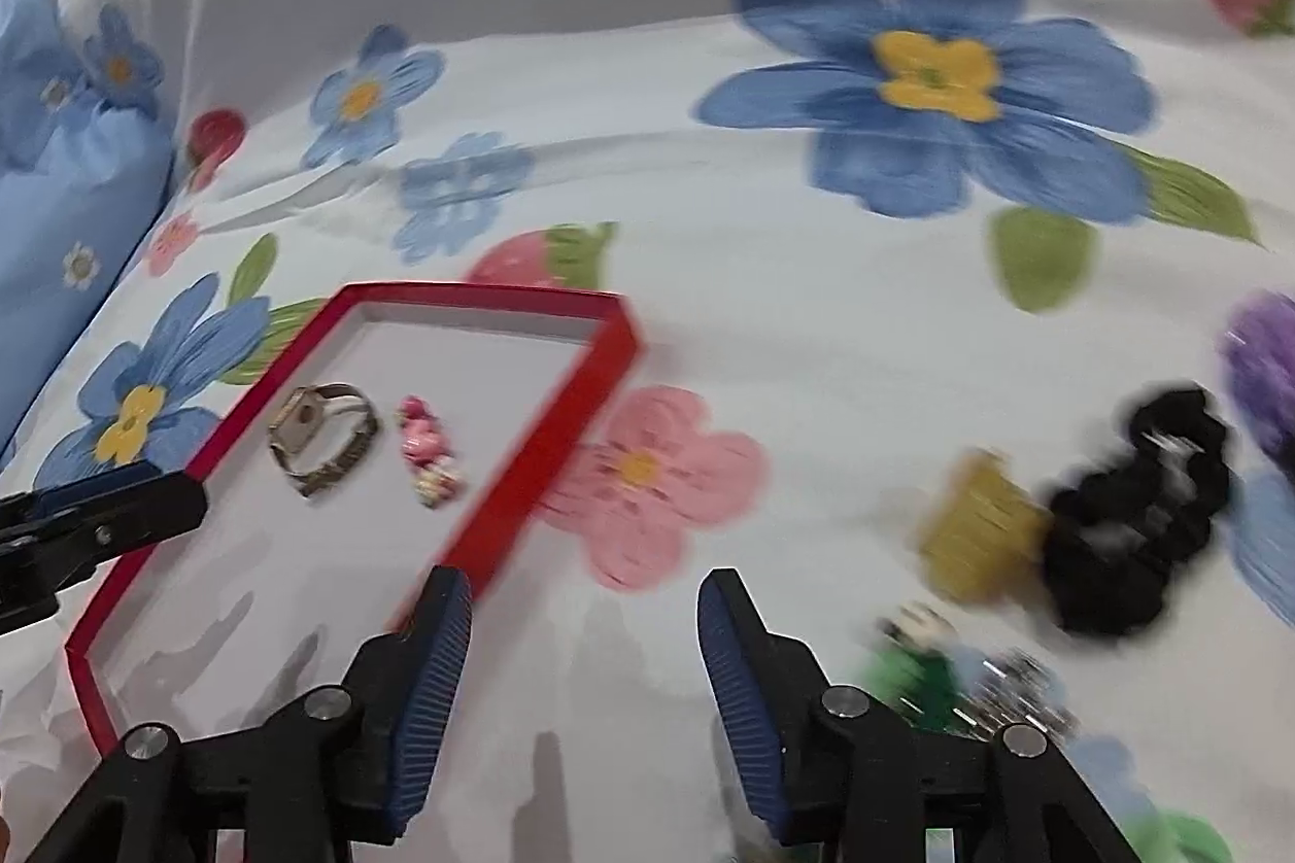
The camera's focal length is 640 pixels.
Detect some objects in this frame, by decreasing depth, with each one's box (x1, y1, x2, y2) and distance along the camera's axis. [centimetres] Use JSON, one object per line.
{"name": "red and white box", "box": [65, 282, 640, 753], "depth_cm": 25.4}
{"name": "pink hair clip", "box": [397, 395, 464, 508], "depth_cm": 25.1}
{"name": "green figurine", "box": [861, 603, 960, 732], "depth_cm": 14.1}
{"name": "yellow hair claw clip", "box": [918, 451, 1049, 603], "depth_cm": 14.0}

